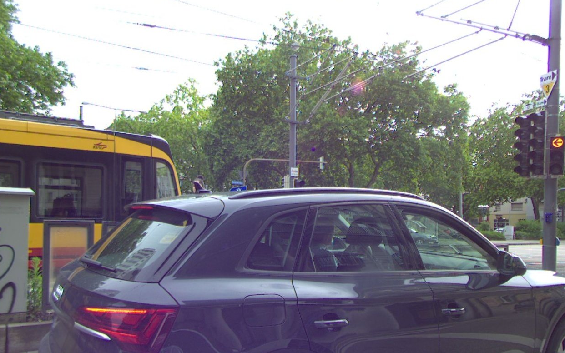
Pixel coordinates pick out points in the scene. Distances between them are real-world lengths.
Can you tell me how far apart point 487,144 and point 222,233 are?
3313 inches

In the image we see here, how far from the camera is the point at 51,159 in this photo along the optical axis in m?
9.54

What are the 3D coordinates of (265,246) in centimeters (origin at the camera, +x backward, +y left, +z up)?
(-241, 9, -37)

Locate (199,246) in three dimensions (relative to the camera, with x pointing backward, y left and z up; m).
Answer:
(-2.08, 0.40, -0.32)

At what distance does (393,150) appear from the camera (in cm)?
4462

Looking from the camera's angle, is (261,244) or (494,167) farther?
(494,167)

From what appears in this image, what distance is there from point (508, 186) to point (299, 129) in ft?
175

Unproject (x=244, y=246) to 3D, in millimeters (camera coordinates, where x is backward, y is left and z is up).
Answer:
(-2175, 186, -332)

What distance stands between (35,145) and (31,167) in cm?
47

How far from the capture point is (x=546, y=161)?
10121 millimetres

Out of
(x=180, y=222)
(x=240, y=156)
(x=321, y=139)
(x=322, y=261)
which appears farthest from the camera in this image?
(x=240, y=156)

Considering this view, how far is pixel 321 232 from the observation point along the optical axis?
12.2 ft

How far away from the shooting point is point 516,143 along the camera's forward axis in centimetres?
1066

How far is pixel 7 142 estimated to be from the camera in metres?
9.04

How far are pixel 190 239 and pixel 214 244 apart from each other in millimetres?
123

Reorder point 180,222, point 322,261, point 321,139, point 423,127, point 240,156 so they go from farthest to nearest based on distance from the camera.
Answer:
point 423,127, point 240,156, point 321,139, point 322,261, point 180,222

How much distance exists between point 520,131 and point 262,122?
38901mm

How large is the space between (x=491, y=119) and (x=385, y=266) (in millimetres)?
82659

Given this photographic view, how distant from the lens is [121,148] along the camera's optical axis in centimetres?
1043

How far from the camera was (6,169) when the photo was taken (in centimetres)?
1100

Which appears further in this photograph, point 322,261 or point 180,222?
point 322,261

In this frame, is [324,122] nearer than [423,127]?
Yes

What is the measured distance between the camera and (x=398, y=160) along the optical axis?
44090 mm
